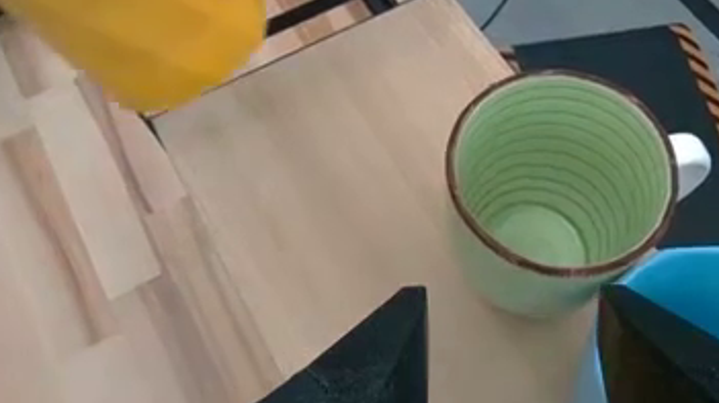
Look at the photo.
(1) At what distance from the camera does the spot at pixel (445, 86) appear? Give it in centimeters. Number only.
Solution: 39.0
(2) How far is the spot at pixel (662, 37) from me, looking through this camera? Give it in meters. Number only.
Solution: 1.566
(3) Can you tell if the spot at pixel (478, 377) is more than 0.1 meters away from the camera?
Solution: yep
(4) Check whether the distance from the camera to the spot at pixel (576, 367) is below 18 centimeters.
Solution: nope
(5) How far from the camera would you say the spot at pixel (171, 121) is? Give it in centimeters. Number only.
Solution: 39.7
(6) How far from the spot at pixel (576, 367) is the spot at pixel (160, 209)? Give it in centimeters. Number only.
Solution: 35.3
